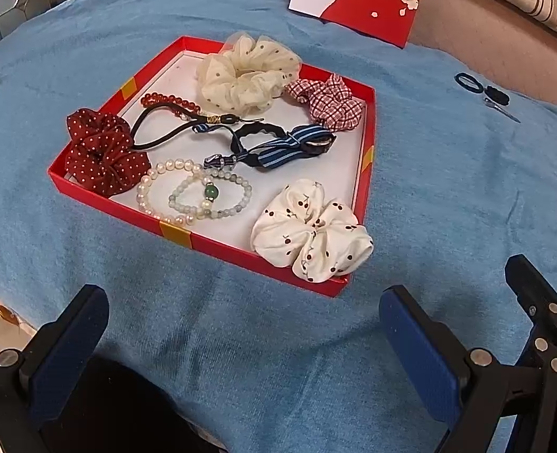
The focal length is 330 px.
Find the depth of the surface at <206, 106>. Tell me briefly.
Close to 31.9 centimeters.
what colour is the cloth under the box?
the cloth is blue.
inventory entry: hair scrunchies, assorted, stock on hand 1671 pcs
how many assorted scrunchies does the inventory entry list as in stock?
the entry lists 1671 pcs in stock.
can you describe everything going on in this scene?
an open shallow box holding scrunchies, beaded bracelets and other hair accessories sits on a cloth-covered surface. a pair of small scissors with dark handles lies off to the upper right, and something red is partly visible at the top edge. the gripper's fingers show at the lower left and lower right.
Estimate how far from the lens the surface at <383, 15> is. Tell me briefly.
Depth: 47.6 centimeters.
If I'm looking through this camera, how far away is the red tray at <367, 157>? Answer in a sentence.
It's 29.8 centimeters away.
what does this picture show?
it shows a box of hair accessories and beaded bracelets on a cloth, seen from a gripper's camera.
